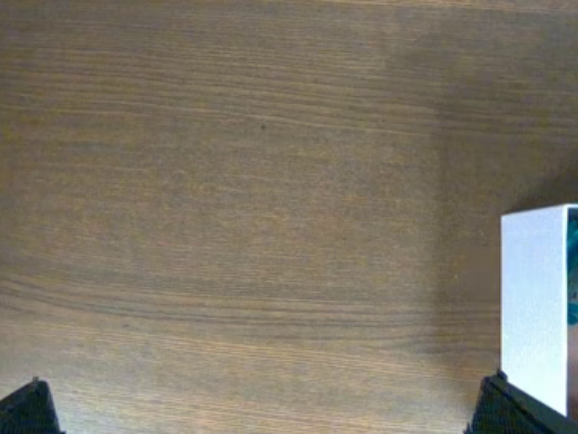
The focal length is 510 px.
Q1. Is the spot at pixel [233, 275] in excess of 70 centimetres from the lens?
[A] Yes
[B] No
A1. B

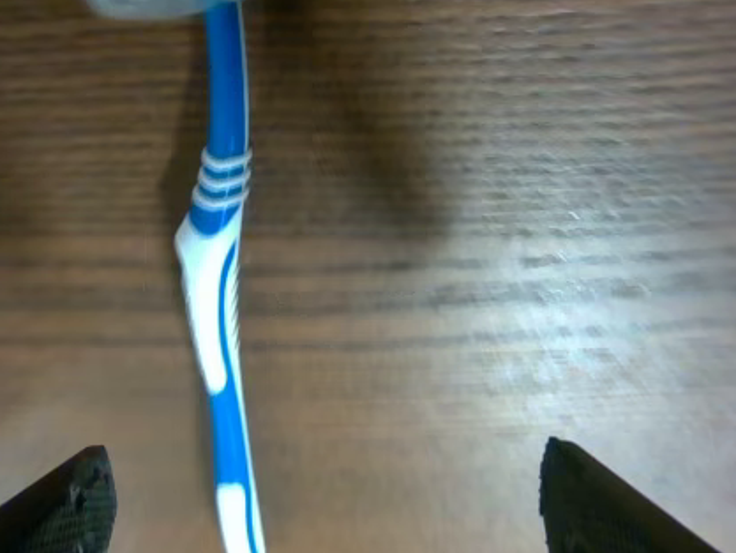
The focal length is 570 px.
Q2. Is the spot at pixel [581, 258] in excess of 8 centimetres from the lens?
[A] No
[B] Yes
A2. B

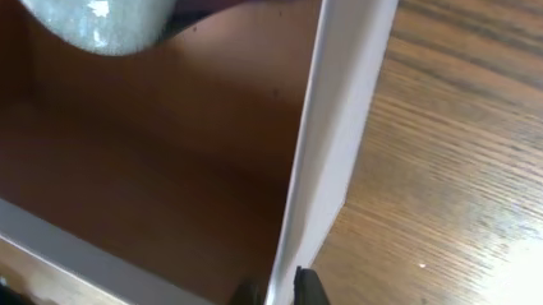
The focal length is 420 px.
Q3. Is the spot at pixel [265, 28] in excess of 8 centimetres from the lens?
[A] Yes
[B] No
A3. A

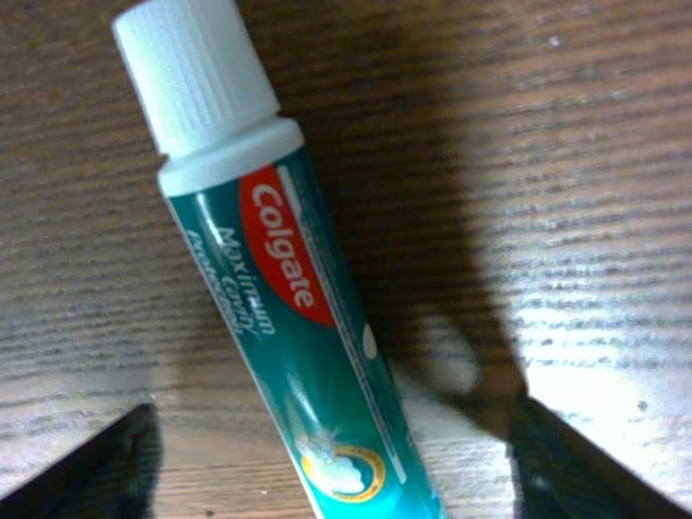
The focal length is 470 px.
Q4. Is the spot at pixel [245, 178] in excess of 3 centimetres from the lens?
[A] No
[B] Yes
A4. B

